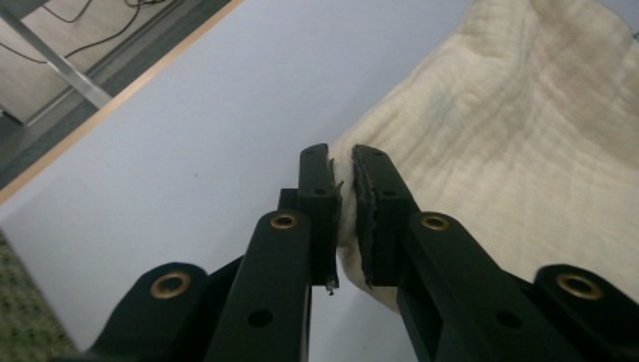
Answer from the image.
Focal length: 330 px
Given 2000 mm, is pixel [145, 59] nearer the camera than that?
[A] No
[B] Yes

B

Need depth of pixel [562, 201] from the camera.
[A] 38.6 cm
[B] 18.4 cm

B

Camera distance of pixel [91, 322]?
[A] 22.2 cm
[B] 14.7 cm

A

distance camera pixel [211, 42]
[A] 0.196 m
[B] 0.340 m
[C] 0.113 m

B

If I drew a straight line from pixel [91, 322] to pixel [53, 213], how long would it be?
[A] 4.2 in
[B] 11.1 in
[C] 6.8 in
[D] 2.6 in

A

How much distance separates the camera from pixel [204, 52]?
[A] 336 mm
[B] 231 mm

A

